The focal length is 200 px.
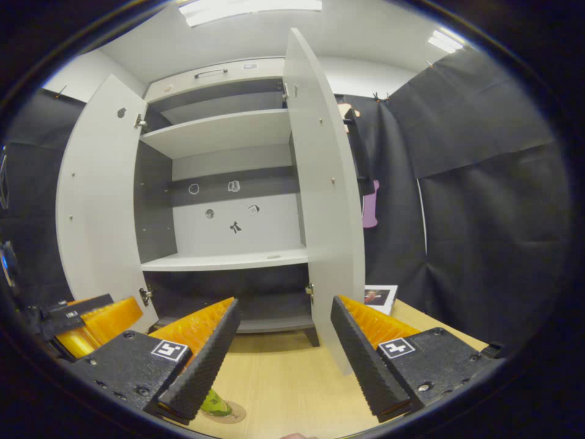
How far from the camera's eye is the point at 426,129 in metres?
0.778

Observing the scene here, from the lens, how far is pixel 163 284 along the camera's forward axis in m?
0.548

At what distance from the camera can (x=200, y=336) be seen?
83 millimetres

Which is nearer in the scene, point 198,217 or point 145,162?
point 145,162

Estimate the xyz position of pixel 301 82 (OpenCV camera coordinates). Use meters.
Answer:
(0.023, -0.301, 0.290)

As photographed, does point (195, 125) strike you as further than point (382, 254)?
No

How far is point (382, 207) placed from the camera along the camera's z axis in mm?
1006

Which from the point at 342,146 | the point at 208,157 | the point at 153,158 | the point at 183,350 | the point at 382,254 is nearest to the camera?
the point at 183,350

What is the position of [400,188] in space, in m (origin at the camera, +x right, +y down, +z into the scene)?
(0.621, -0.201, 0.984)

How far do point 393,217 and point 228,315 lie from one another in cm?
108.4

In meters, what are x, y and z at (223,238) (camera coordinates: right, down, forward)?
(-0.283, 0.087, 0.768)

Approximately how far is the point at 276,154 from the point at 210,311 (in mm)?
750

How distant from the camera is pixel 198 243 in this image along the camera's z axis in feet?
2.469

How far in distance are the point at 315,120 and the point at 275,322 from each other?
24.05 inches

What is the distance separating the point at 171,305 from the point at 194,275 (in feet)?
0.665

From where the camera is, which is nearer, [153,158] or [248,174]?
[153,158]

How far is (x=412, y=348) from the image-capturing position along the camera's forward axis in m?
0.059

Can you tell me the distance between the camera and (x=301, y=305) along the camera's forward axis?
2.128 ft

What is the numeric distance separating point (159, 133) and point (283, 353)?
880 mm

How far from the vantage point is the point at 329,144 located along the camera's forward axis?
22.6 cm

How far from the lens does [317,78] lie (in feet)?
0.676

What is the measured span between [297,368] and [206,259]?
465mm

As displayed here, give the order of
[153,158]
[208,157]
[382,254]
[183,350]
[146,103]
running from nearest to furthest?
[183,350] < [146,103] < [153,158] < [208,157] < [382,254]
